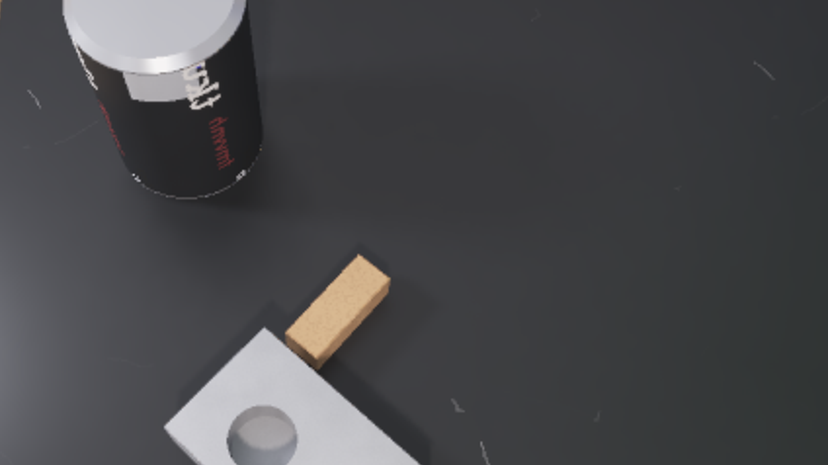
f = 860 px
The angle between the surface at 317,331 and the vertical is 90°.
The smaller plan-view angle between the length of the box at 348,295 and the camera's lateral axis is 51°.
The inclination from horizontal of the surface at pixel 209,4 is 0°.
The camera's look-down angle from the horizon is 63°.
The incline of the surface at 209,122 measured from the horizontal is 90°.
